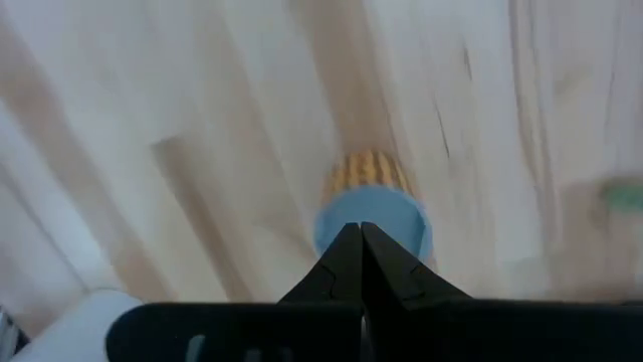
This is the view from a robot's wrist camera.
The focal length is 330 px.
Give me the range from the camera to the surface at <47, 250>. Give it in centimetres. 27.9 cm
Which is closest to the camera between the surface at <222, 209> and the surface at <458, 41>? the surface at <458, 41>
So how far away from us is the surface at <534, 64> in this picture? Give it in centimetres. 19.0 cm
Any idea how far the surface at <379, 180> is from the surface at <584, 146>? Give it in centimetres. 14.1 cm
